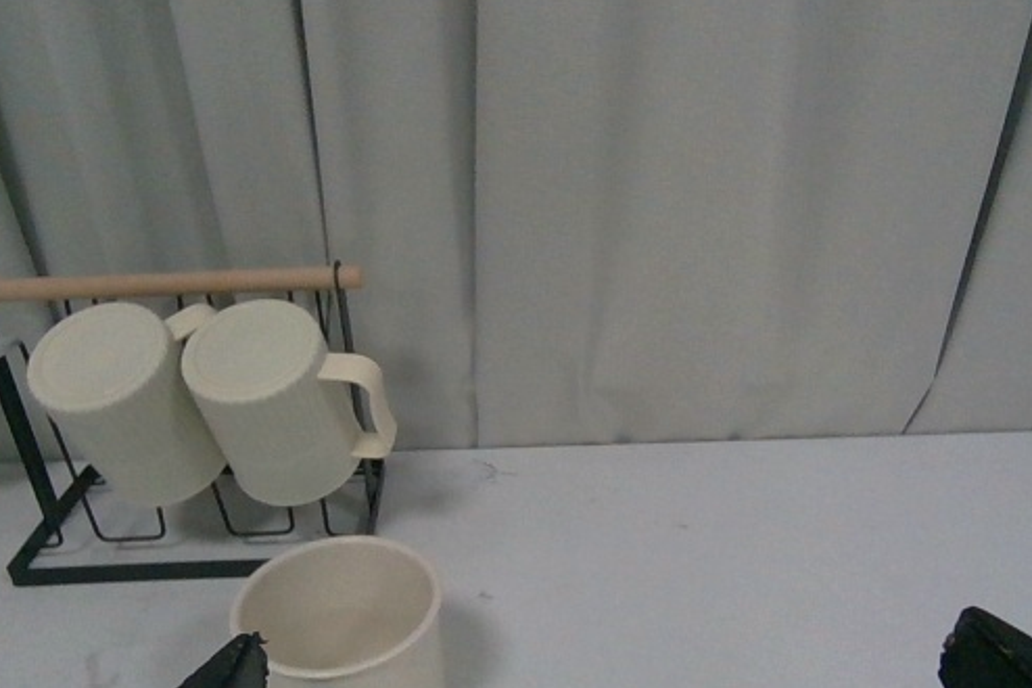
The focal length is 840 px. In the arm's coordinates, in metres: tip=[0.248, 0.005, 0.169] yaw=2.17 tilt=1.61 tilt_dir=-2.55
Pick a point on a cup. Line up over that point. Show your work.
Cup: pixel (343, 609)
Going straight down, the gripper lands: below the picture
Error right in the picture ~ -0.099 m
Error up in the picture ~ 0.270 m
Picture right, in the arm's axes = (cos(yaw), sin(yaw)) = (cos(2.17), sin(2.17)) = (-0.564, 0.826)
Picture up, in the arm's axes = (-sin(yaw), cos(yaw)) = (-0.826, -0.564)
Move = error right * picture right + error up * picture up = -0.099 * (-0.564, 0.826) + 0.270 * (-0.826, -0.564) = (-0.167, -0.234) m
Target = tip + move = (0.248, 0.005) + (-0.167, -0.234) = (0.081, -0.229) m
Distance to move = sqrt((-0.167)**2 + (-0.234)**2) = 0.287 m
Lined up before moving (within 0.02 m)? 0.287 >= 0.02, so no
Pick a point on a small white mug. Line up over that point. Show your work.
Small white mug: pixel (264, 379)
Going straight down, the gripper lands: below the picture
Error right in the picture ~ -0.135 m
Error up in the picture ~ 0.317 m
Picture right, in the arm's axes = (cos(yaw), sin(yaw)) = (cos(2.17), sin(2.17)) = (-0.564, 0.826)
Picture up, in the arm's axes = (-sin(yaw), cos(yaw)) = (-0.826, -0.564)
Move = error right * picture right + error up * picture up = -0.135 * (-0.564, 0.826) + 0.317 * (-0.826, -0.564) = (-0.186, -0.290) m
Target = tip + move = (0.248, 0.005) + (-0.186, -0.290) = (0.062, -0.285) m
Distance to move = sqrt((-0.186)**2 + (-0.290)**2) = 0.345 m
Lined up before moving (within 0.02 m)? 0.345 >= 0.02, so no
